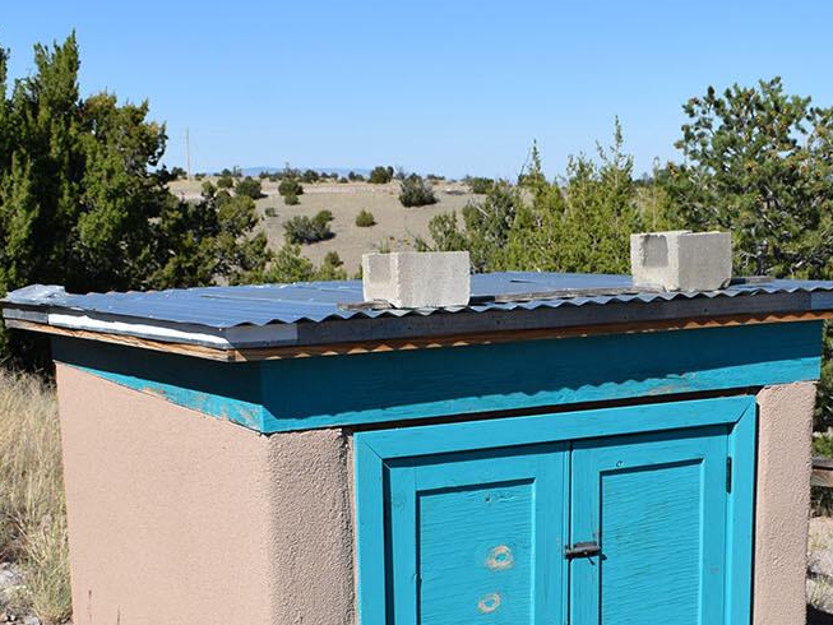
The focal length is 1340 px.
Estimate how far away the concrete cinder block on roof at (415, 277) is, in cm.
469.1
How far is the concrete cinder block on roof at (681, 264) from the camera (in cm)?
532.8
